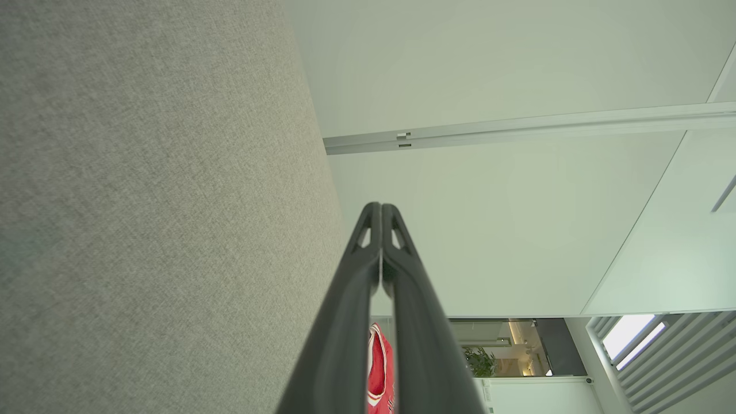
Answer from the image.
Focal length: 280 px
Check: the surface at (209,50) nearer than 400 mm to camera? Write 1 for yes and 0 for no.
1
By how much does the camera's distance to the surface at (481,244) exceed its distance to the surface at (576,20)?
392 mm
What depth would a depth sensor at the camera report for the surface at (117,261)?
122 mm
